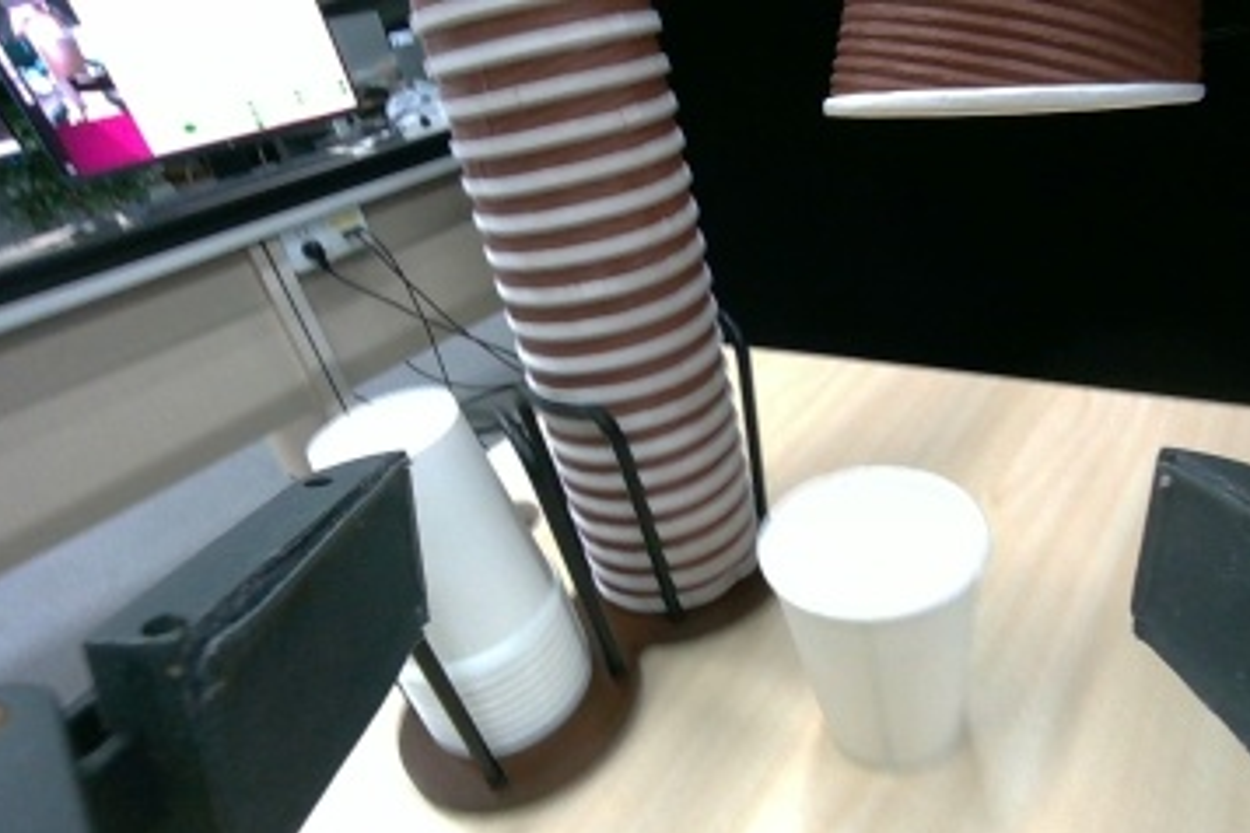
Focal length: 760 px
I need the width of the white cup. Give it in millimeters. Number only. 59
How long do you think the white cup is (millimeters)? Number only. 106
